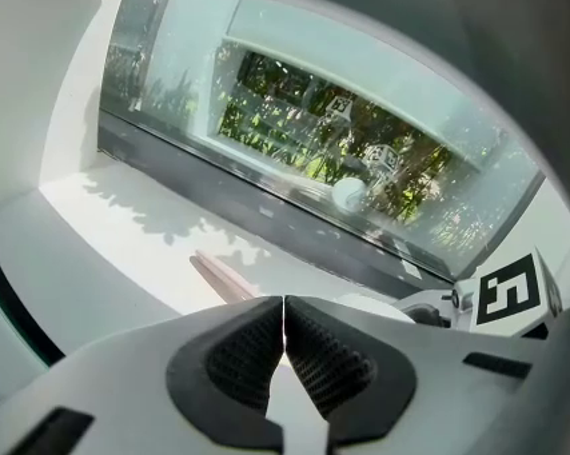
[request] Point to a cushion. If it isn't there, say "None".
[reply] None
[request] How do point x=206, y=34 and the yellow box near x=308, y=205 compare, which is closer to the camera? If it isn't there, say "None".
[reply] None
[request] Compare point x=220, y=174 with point x=453, y=270: which one is closer to the camera?
[reply] Point x=220, y=174.
[request] How far away from the viewer does point x=343, y=247 sit? Say it as you would aloud.
[reply] Three hundred fifty-one millimetres.
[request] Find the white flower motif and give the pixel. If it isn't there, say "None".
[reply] None
